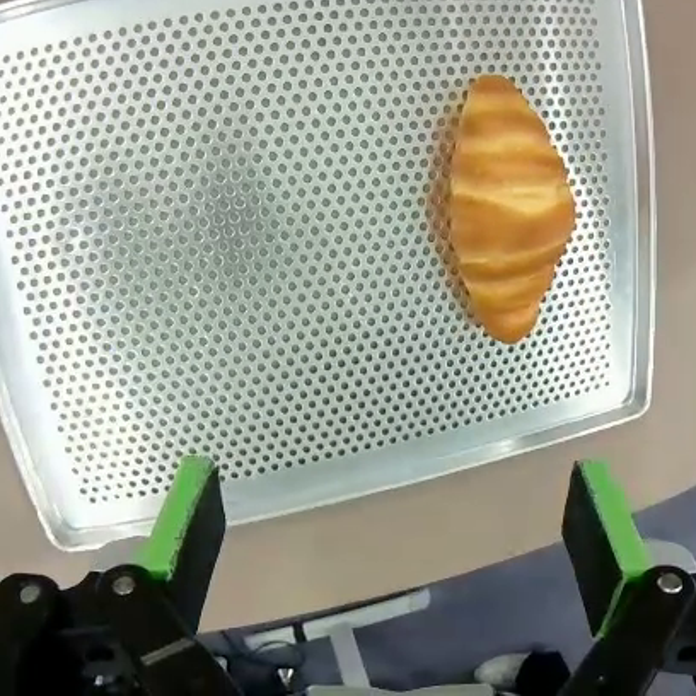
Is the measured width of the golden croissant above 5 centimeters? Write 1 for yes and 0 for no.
1
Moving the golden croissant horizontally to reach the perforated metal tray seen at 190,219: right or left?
left
